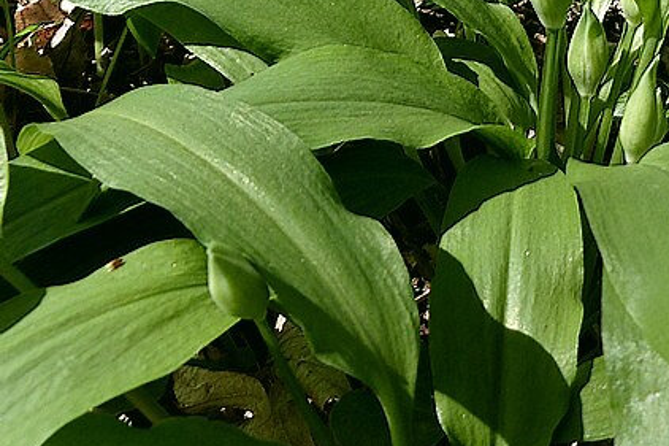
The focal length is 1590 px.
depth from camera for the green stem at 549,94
40.0 cm
